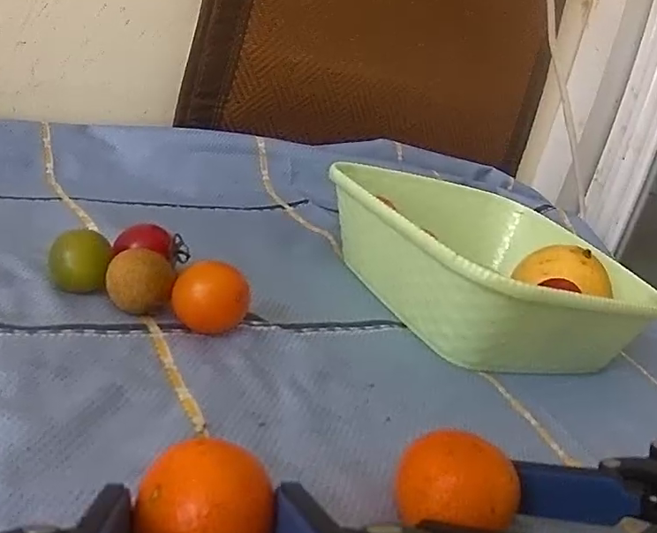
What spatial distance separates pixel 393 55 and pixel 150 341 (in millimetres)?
386

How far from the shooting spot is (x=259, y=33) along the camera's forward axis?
476 mm

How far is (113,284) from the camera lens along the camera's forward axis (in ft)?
0.834

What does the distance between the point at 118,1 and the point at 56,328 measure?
0.964 feet

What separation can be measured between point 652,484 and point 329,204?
13.66 inches

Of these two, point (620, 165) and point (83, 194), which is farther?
point (620, 165)

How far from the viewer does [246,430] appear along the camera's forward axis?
21.5 cm

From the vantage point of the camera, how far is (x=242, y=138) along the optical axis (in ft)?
1.571

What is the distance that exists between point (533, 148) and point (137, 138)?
1.466ft

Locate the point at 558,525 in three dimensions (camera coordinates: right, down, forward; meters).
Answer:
(0.088, 0.091, 0.219)

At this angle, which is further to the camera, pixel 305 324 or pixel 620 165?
pixel 620 165

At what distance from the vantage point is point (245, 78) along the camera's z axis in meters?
0.488

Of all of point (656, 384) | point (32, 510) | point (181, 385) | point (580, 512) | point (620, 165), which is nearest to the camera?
point (32, 510)

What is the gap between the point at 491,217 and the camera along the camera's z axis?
46.6 centimetres

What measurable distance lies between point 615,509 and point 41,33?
1.441 ft

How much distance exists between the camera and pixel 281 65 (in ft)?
1.633

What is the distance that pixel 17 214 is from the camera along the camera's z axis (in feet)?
1.079

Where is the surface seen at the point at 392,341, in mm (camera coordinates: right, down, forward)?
(31, 35, 313)

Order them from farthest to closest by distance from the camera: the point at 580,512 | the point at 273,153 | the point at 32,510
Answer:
the point at 273,153 > the point at 580,512 > the point at 32,510

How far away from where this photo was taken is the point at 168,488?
13.5 cm

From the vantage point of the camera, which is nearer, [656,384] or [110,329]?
[110,329]

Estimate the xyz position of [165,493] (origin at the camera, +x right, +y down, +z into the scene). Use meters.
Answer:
(-0.035, 0.049, 0.134)

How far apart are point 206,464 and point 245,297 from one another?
0.127 metres
